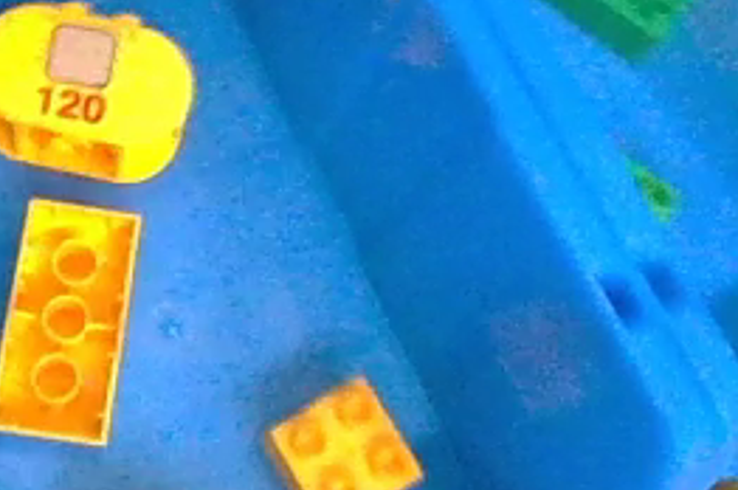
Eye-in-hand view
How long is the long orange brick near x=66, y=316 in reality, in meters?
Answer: 0.063 meters
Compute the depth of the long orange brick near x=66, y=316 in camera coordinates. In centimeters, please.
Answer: 29.8 centimeters
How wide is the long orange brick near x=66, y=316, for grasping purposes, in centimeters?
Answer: 3.2 centimeters
